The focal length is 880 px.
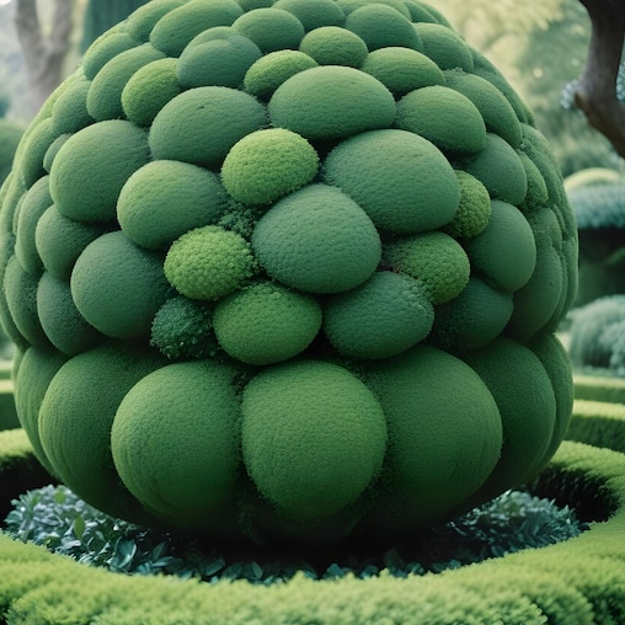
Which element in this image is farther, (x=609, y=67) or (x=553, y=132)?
(x=553, y=132)

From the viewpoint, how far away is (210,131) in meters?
3.66

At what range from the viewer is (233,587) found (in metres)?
2.92

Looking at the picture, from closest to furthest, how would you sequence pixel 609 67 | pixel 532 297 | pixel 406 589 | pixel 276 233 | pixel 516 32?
pixel 406 589 → pixel 276 233 → pixel 532 297 → pixel 609 67 → pixel 516 32

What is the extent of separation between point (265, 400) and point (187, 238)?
2.37 feet

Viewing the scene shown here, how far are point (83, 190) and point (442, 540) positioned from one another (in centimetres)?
247

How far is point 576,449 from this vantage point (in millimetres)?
5776

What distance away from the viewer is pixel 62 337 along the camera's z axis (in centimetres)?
391

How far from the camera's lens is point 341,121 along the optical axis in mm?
3669

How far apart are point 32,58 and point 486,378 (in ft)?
50.5

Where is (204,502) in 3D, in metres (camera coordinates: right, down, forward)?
(-0.43, 0.76, 3.55)

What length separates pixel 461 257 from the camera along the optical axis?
143 inches

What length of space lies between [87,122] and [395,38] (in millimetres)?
1508

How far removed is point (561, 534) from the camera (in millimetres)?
4755

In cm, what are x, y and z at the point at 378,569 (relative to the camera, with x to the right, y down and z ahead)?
(30, 116, 402)

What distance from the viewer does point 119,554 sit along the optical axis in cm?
411

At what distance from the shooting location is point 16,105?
38619mm

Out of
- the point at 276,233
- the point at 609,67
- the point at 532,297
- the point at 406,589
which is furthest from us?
the point at 609,67

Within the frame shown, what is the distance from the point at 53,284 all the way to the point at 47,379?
502 millimetres

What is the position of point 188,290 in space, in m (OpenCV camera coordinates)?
(-0.49, -0.09, 3.48)

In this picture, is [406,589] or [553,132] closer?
[406,589]

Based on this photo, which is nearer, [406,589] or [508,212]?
[406,589]

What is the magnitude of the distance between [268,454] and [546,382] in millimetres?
1500
